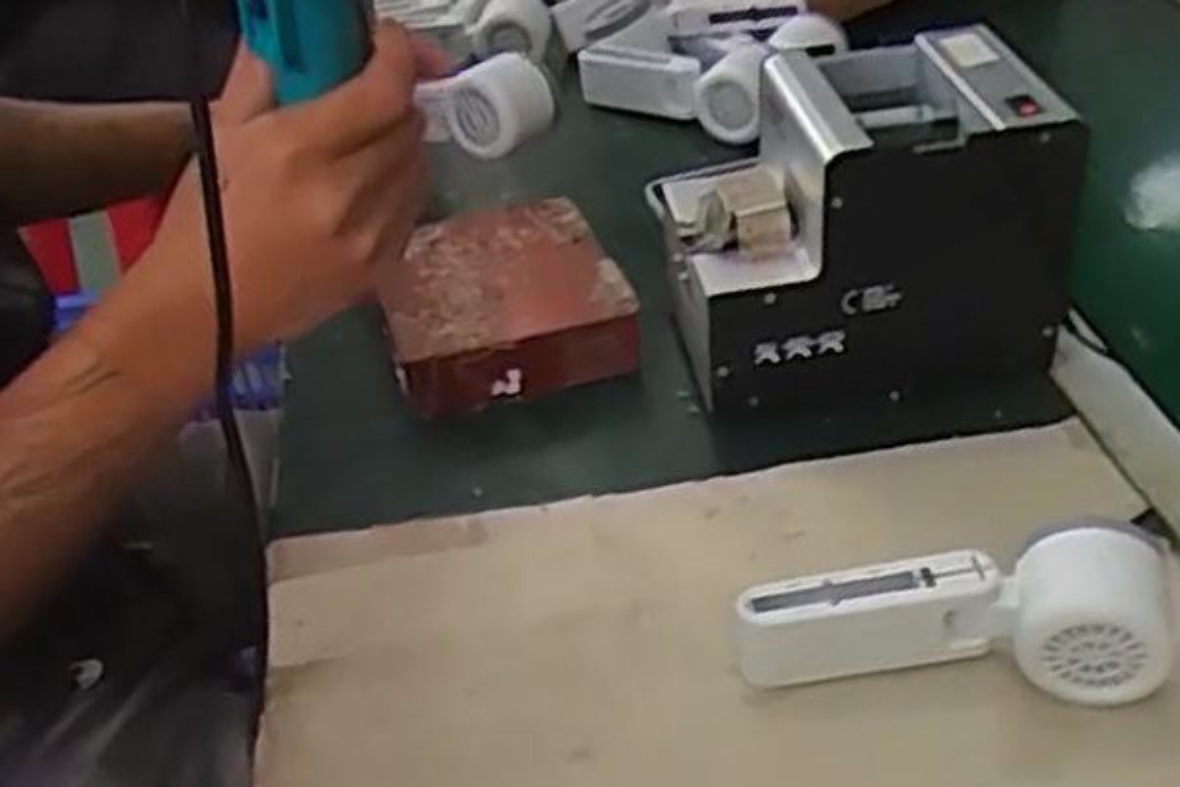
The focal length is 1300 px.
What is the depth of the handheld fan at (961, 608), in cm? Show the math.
Edges: (735, 614), (1171, 614)
Physical size ~ 17.4 cm
Size in pixels = 1171 - 735 = 436 px
Distance = focal length * physical size / size in pixels = 1300 * 17.4 / 436 = 51.9 cm
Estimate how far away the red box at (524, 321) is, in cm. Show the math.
Edges: (390, 345), (631, 285)
Physical size ~ 14.2 cm
Size in pixels = sqrt((631 - 390)**2 + (345 - 285)**2) = 248 px
Distance = focal length * physical size / size in pixels = 1300 * 14.2 / 248 = 74.4 cm
